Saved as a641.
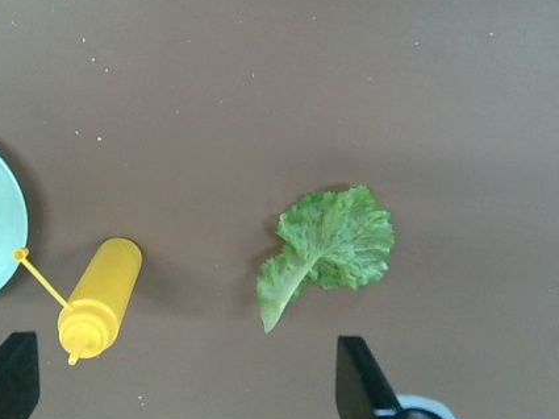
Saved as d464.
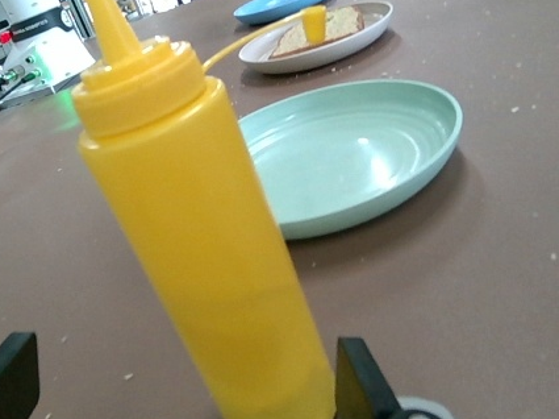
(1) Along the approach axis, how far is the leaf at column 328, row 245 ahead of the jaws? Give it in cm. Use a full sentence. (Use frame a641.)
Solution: Ignoring sideways offset, the leaf at column 328, row 245 is ahead of the fingertips along the gripper's pointing direction by 34.0 centimeters.
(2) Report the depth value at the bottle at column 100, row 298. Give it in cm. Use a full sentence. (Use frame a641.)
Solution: From the lens, the bottle at column 100, row 298 is about 39.8 centimeters away.
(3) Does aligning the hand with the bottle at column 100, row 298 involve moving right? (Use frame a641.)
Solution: No.
